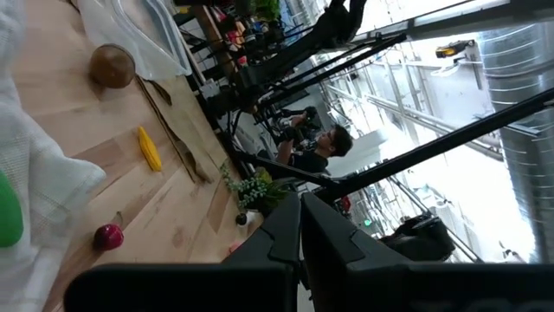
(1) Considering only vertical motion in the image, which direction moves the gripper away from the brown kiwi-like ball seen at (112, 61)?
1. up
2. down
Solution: 2. down
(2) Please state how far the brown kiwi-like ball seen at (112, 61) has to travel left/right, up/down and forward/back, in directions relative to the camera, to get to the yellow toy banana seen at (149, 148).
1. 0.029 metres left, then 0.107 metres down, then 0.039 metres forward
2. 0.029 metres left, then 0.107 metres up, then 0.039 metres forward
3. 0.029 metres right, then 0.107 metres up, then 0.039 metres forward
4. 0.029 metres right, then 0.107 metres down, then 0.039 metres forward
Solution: 4. 0.029 metres right, then 0.107 metres down, then 0.039 metres forward
